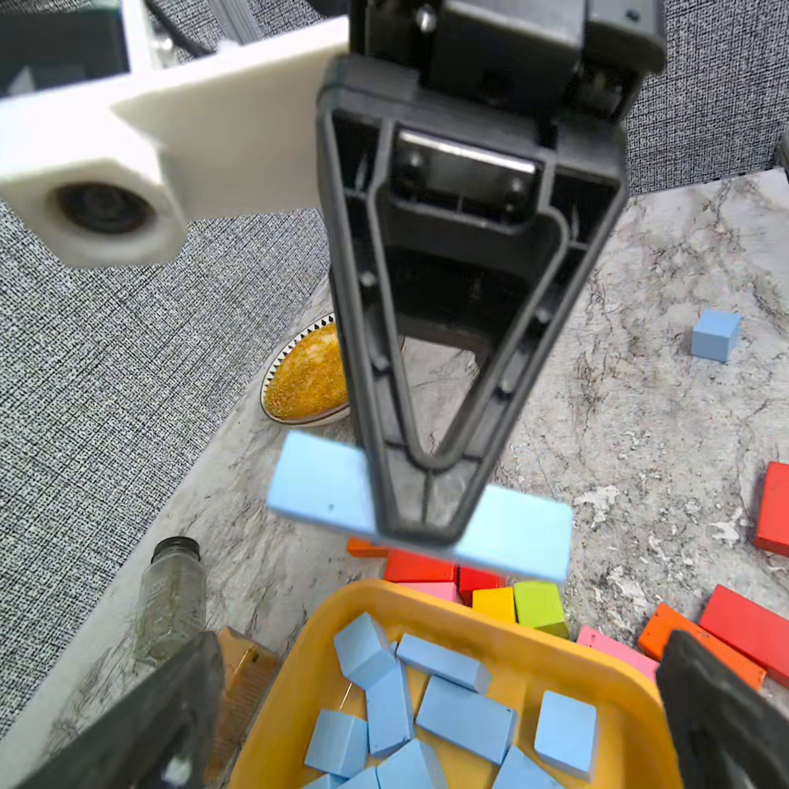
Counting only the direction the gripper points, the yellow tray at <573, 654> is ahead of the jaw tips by 0.091 m.
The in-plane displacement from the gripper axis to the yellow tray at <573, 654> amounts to 0.075 m right and 0.131 m down.
